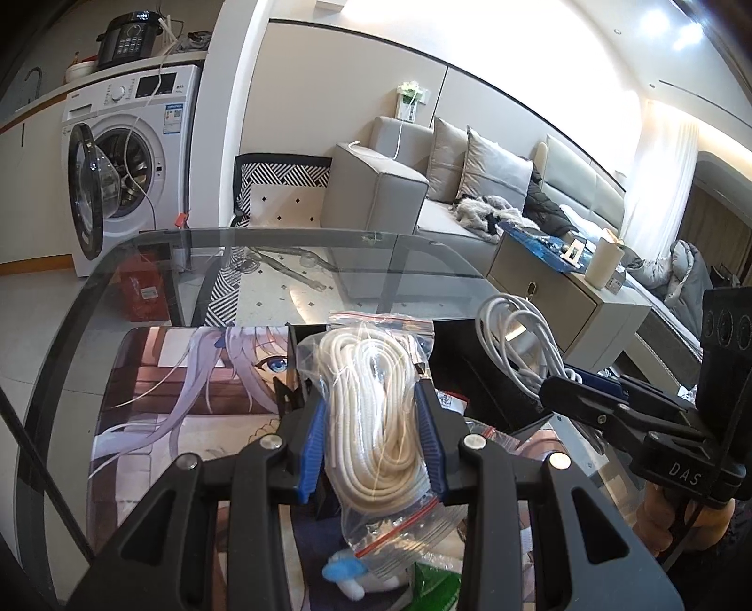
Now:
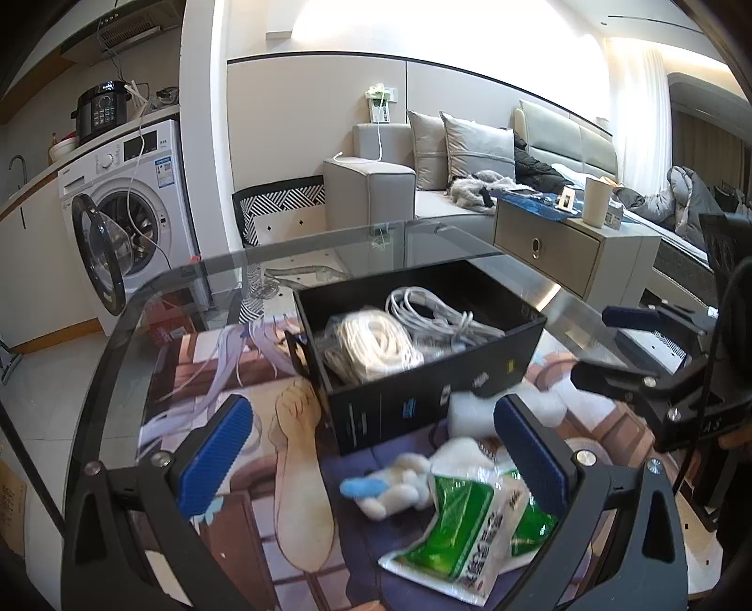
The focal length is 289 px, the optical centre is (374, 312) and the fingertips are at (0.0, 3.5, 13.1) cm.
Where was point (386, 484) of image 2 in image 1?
[366, 567]
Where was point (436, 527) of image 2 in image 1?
[410, 606]
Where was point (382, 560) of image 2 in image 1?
out of view
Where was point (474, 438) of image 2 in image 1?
[454, 522]
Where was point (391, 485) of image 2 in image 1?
[371, 568]
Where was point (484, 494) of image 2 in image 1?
[458, 583]
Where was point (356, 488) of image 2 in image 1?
[338, 572]
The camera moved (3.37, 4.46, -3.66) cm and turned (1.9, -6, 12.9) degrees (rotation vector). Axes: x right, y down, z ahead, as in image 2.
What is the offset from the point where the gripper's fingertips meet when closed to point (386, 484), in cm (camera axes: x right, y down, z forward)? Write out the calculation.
In image 1: (366, 567)
Lens distortion: too large to triangulate
Depth ≈ 14.6 cm
Right of the camera ≈ 0.7 cm
Down from the camera ≈ 9.9 cm
From the fingertips = (right, down, depth) - fingertips = (0.7, 9.9, 14.6) - (0.0, 3.5, 13.1) = (0.7, 6.4, 1.5) cm
Between the fingers? no
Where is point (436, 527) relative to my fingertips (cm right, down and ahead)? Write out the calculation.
In image 1: (410, 606)
Lens distortion: too large to triangulate
Depth ≈ 12.3 cm
Right of the camera ≈ 3.4 cm
Down from the camera ≈ 11.7 cm
From the fingertips = (right, down, depth) - fingertips = (3.4, 11.7, 12.3) - (0.0, 3.5, 13.1) = (3.4, 8.2, -0.8) cm
Between the fingers? no
